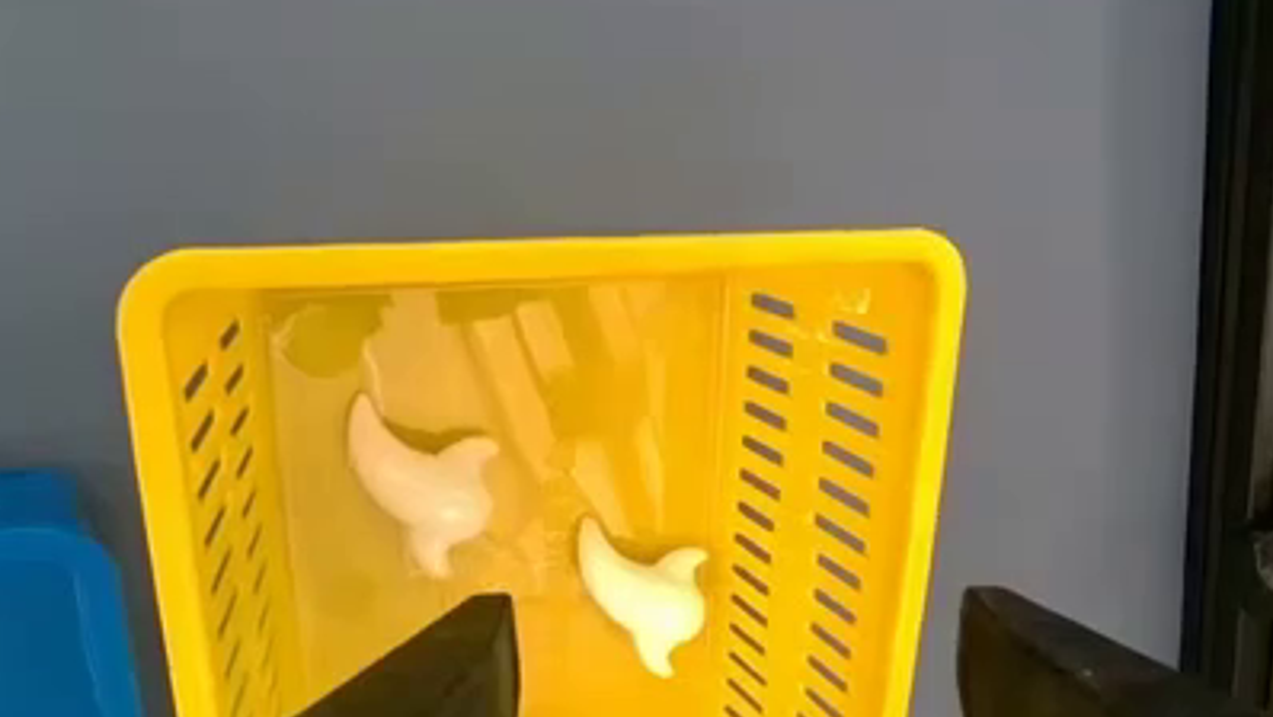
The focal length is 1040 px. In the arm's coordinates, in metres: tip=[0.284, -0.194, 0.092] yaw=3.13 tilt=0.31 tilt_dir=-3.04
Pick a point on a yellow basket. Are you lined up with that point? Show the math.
Yellow basket: at (545, 609)
Going straight down, the gripper lands at: (535, 413)
Offset right in the image ≈ 0.001 m
Offset up in the image ≈ -0.042 m
Image right, in the arm's axes = (cos(yaw), sin(yaw)) = (cos(3.13), sin(3.13)) = (-1.000, 0.012)
Image up, in the arm's axes = (-sin(yaw), cos(yaw)) = (-0.012, -1.000)
Move = offset right · image right + offset up · image up = 0.001 · (-1.000, 0.012) + (-0.042) · (-0.012, -1.000) = (0.000, 0.042) m
New position = tip + move = (0.284, -0.194) + (0.000, 0.042) = (0.284, -0.152) m
Length of the move = √(0.000² + 0.042²) = 0.042 m
Lined up (within 0.02 m)? 0.042 ≥ 0.02, so no
